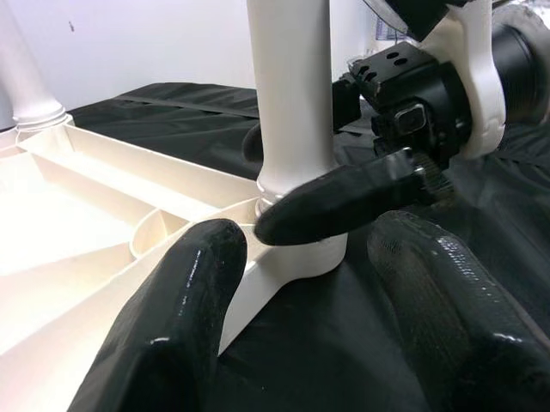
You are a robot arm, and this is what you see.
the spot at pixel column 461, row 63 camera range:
5.5 inches
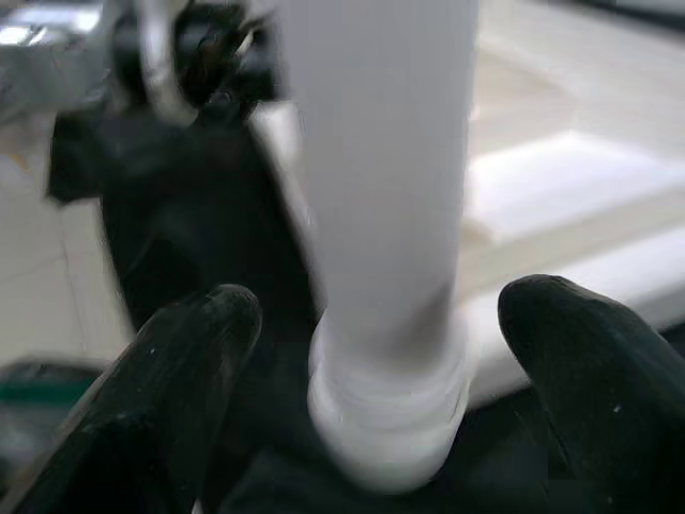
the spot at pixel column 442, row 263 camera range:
3.6 inches
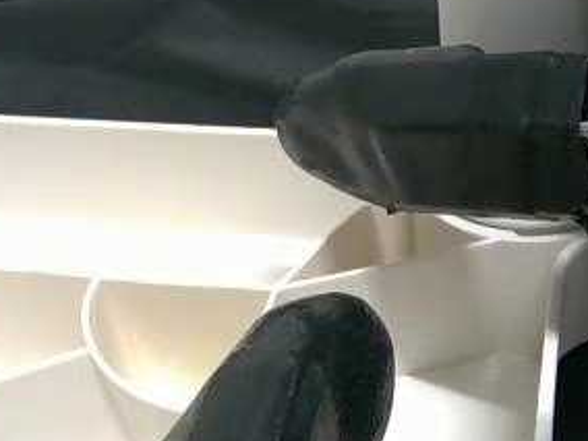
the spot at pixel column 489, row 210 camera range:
4.7 inches
